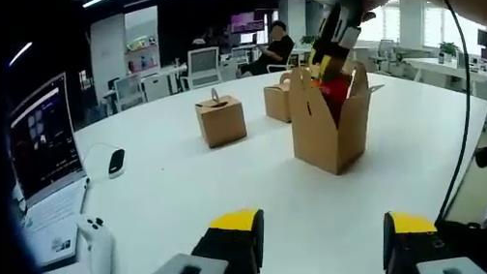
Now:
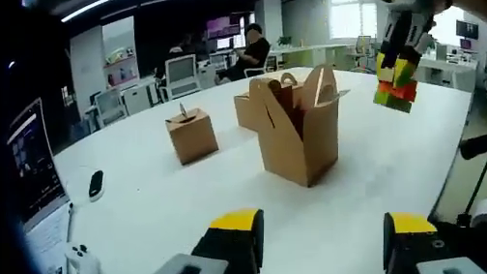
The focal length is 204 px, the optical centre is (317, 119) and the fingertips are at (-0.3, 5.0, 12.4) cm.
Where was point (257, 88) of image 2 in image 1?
[298, 76]
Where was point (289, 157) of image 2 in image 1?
[321, 145]
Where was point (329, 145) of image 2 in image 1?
[359, 137]
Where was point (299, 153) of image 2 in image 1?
[333, 140]
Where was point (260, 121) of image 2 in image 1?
[297, 108]
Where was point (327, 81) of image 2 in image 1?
[359, 76]
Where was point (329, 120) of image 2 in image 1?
[362, 113]
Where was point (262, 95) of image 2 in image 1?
[303, 82]
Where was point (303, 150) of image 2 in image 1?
[337, 138]
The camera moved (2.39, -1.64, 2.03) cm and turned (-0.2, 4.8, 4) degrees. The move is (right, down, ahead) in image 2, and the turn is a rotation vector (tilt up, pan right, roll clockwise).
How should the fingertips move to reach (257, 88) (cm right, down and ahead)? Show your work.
Same point in image 1: (298, 76)
Lens distortion: small
Without the rotation = (298, 76) rotated by (0.2, -4.8, -4) degrees = (278, 77)
Disparity in x = 278 - 257 = 21 px
Pixels from centre = 278 - 317 = -39 px
Depth = (focal length * move right - pixels from centre * move ahead) / disparity = (204 * 2.39 - (-39) * 2.03) / 21 = (487.56 - (-79.17)) / 21 = 566.73 / 21 = 27.0 cm
Right of the camera ≈ -8.3 cm
Down from the camera ≈ -4.2 cm
Offset = (right, down, depth) - fingertips = (-8.3, -4.2, 27.0) - (-0.3, 5.0, 12.4) = (-8.0, -9.2, 14.6) cm
Between the fingers? no
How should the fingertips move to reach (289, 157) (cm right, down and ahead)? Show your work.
Same point in image 1: (321, 145)
Lens distortion: small
Without the rotation = (321, 145) rotated by (0.2, -4.8, -4) degrees = (306, 145)
Disparity in x = 306 - 289 = 17 px
Pixels from centre = 306 - 317 = -11 px
Depth = (focal length * move right - pixels from centre * move ahead) / disparity = (204 * 2.39 - (-11) * 2.03) / 17 = (487.56 - (-22.33)) / 17 = 509.89 / 17 = 30.0 cm
Right of the camera ≈ -4.3 cm
Down from the camera ≈ 5.7 cm
Offset = (right, down, depth) - fingertips = (-4.3, 5.7, 30.0) - (-0.3, 5.0, 12.4) = (-4.0, 0.7, 17.6) cm
Between the fingers? no
